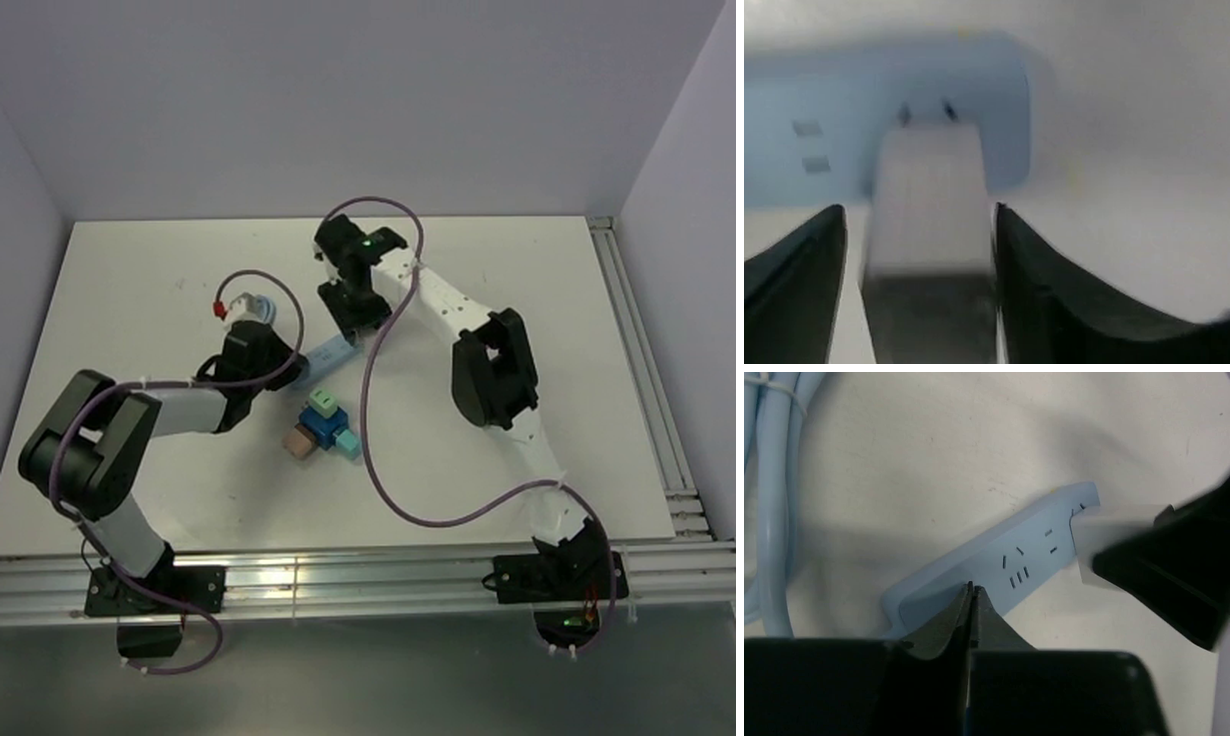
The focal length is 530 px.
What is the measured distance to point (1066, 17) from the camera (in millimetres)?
163

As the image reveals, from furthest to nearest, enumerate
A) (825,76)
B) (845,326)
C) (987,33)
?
(845,326)
(987,33)
(825,76)

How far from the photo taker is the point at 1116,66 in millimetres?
175

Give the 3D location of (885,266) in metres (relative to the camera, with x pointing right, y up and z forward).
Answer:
(-0.020, -0.016, 0.102)

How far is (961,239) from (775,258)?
37 millimetres

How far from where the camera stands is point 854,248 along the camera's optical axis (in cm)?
21.2

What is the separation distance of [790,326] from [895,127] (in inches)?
2.70

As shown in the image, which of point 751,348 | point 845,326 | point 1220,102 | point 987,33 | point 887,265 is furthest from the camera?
point 845,326

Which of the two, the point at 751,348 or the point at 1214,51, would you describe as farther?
the point at 1214,51

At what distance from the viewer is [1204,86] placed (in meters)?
0.183

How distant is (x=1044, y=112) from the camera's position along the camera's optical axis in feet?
0.600

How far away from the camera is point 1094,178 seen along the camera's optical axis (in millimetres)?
202

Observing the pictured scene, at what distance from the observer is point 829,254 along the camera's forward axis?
125 millimetres

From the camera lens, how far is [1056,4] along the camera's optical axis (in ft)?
0.527

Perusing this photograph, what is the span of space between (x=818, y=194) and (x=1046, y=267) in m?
0.088

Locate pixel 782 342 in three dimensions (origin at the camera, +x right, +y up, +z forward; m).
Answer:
(-0.034, -0.027, 0.087)

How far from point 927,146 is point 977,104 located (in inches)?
0.87

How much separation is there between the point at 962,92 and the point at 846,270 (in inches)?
4.28

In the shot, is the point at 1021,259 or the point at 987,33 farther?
the point at 987,33

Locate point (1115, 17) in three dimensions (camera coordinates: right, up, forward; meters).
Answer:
(0.039, 0.051, 0.165)

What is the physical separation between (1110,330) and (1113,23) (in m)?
0.121

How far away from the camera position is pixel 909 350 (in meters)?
0.116

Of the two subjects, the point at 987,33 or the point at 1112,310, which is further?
the point at 987,33
